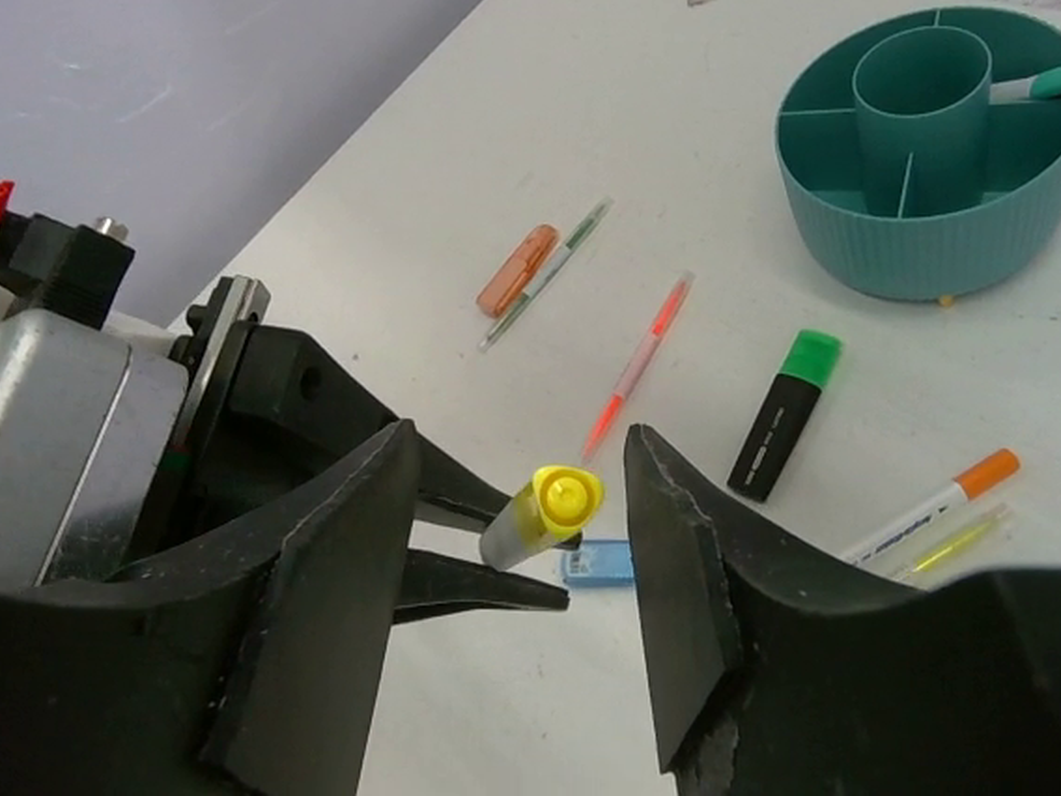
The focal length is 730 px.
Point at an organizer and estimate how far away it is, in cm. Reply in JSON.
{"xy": [936, 182], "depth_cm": 38.3}
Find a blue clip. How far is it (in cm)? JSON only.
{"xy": [598, 563], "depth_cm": 41.9}
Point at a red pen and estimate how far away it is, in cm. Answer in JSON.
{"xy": [639, 363], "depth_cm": 48.3}
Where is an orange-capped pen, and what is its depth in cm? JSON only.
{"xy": [936, 507], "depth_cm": 36.4}
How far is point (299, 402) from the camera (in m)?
0.16
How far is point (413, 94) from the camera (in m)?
0.77
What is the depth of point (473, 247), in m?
0.61
